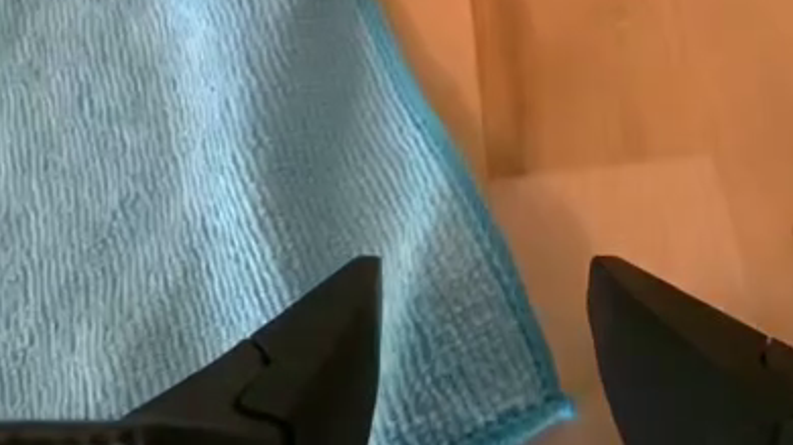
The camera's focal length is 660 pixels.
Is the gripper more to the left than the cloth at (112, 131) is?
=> no
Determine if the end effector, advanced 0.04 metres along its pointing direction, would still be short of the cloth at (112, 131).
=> yes
